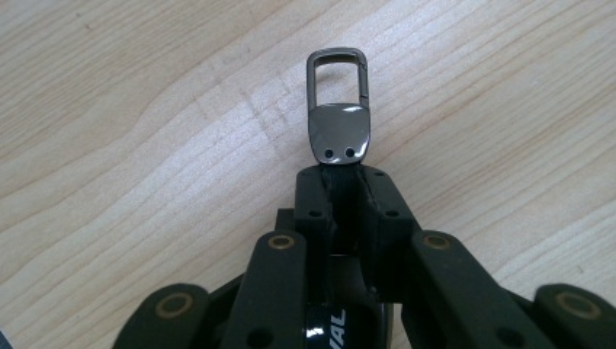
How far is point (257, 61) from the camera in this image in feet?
0.422

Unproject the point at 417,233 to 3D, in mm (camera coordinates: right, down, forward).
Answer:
(27, 15, 77)

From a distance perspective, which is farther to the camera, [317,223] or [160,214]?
[160,214]

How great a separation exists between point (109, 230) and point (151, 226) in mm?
18

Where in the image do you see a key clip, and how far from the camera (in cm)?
[336,109], 9.4 cm

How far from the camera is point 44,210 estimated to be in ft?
0.438

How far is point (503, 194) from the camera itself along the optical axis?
131mm

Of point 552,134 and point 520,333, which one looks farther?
point 552,134

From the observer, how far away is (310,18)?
0.418 feet

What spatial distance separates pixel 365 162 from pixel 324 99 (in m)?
0.031

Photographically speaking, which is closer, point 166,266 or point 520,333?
point 520,333

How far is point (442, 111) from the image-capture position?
12.9 cm

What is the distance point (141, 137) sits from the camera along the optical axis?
0.430 ft

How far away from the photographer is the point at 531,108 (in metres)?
0.129

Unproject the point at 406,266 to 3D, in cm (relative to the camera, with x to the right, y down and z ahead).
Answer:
(2.5, 2.3, 7.7)

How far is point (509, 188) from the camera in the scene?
0.131 m

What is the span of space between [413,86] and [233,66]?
74 mm

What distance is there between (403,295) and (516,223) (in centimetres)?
8.3
